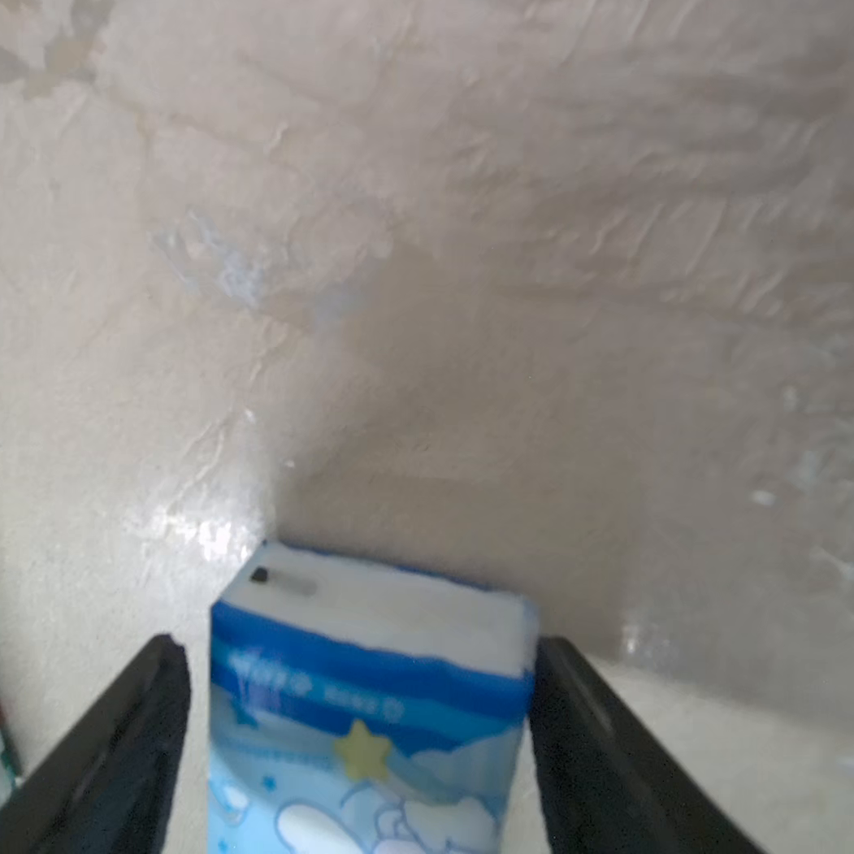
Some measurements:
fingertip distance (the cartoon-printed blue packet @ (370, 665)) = 13 millimeters
